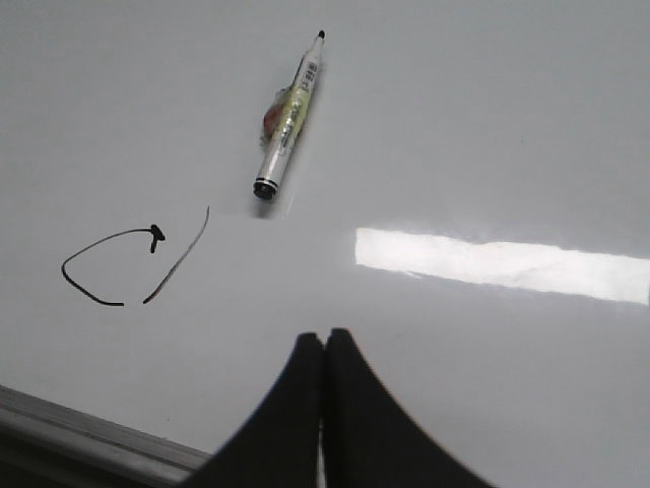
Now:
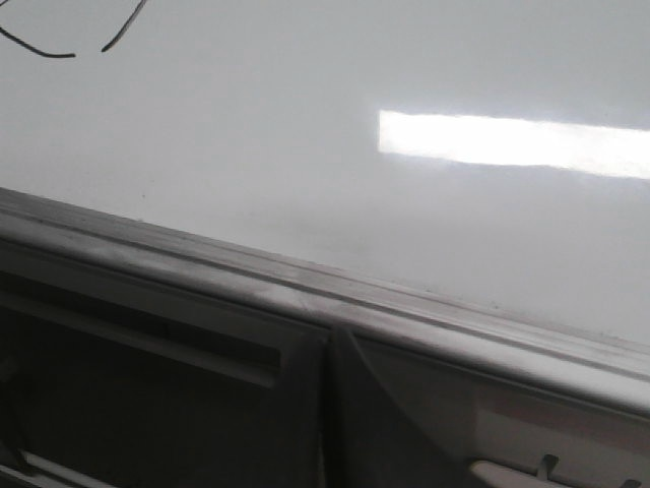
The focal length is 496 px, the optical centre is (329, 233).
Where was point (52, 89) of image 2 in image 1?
[104, 329]
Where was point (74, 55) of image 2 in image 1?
[123, 304]
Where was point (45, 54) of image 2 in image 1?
[100, 301]
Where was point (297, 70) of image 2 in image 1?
[279, 326]
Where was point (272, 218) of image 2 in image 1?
hidden
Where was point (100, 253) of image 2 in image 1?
[136, 468]
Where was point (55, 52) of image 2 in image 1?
[109, 300]
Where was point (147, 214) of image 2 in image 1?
[169, 432]
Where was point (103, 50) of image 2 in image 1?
[144, 301]
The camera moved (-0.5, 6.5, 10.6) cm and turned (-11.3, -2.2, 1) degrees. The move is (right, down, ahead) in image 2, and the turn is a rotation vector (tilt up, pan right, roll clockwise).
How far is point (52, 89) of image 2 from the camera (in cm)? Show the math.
Same point in image 1: (104, 329)
Lens distortion: small
With the camera's turn undone = (104, 329) rotated by (11.3, 2.2, -1) degrees = (131, 233)
Disparity in y = 233 − 89 = 144 px
Pixels from centre = 233 − 233 = 0 px
Depth = (focal length × move down − pixels from centre × move ahead) ÷ disparity = (496 × 6.5 − 0 × 10.6) ÷ 144 = (3224 − 0) ÷ 144 = 3224 ÷ 144 = 22.4 cm
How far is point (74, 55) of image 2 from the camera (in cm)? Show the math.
Same point in image 1: (123, 304)
Lens distortion: small
With the camera's turn undone = (123, 304) rotated by (11.3, 2.2, -1) degrees = (147, 209)
Disparity in y = 209 − 55 = 154 px
Pixels from centre = 209 − 233 = -24 px
Depth = (focal length × move down − pixels from centre × move ahead) ÷ disparity = (496 × 6.5 − (-24) × 10.6) ÷ 154 = (3224 − (-254.4)) ÷ 154 = 3478.4 ÷ 154 = 22.6 cm
